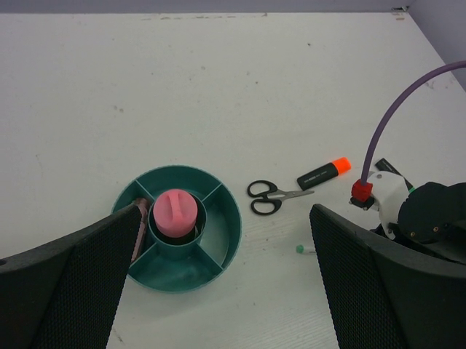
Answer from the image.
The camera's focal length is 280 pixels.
Lowering the maximum range of a depth filter until one of the pink tube or the black-handled scissors is dropped, which goes first?
Answer:
the black-handled scissors
Suppose the pink tube is pushed on its right side, camera view. Does it slide toward the orange cap at (341,166)?
Answer:
no
If I put my fingers on the left side of the orange cap at (341,166), from the camera's view, are they between the orange cap at (341,166) and the black-handled scissors?
Answer:
yes
Sweeping your eyes across this photo in one direction, from which side, right or left, should you start so that the pink tube is seen before the black-handled scissors?
Answer:
left
